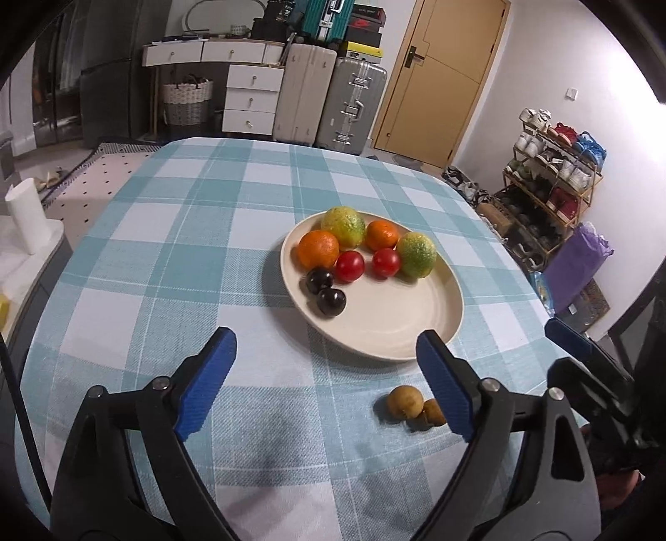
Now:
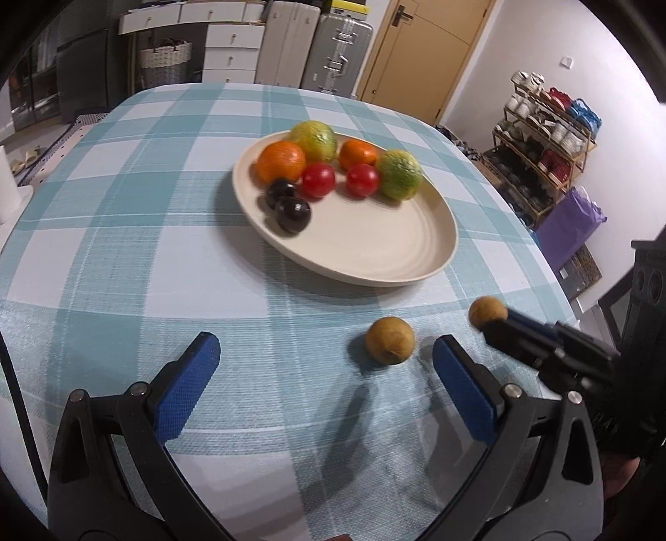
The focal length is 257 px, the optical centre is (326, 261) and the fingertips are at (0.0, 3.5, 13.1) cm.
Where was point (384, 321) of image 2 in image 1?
[401, 388]
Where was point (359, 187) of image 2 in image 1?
[383, 270]
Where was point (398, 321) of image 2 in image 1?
[412, 389]
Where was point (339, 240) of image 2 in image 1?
[366, 320]
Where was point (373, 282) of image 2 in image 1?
[393, 359]
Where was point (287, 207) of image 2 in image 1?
[327, 295]
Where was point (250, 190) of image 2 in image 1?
[293, 274]
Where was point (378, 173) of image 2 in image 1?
[399, 257]
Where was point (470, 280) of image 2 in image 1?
[472, 345]
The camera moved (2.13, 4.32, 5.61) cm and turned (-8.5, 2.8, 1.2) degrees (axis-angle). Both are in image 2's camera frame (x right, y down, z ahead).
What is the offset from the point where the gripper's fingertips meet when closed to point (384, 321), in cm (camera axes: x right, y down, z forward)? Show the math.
Same point in image 1: (401, 388)
Lens distortion: too large to triangulate
Depth ~ 16.7 cm
Right of the camera ~ 3.9 cm
Down from the camera ~ 4.1 cm
Offset = (right, down, depth) - fingertips = (3.9, 4.1, 16.7) - (0.0, 3.5, 13.1) = (3.9, 0.6, 3.6) cm
Between the fingers? no
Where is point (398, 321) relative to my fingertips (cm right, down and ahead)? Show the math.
Same point in image 1: (412, 389)
Lens distortion: too large to triangulate
Depth ~ 16.7 cm
Right of the camera ~ 4.9 cm
Down from the camera ~ 4.1 cm
Offset = (right, down, depth) - fingertips = (4.9, 4.1, 16.7) - (0.0, 3.5, 13.1) = (4.9, 0.6, 3.6) cm
Between the fingers? no
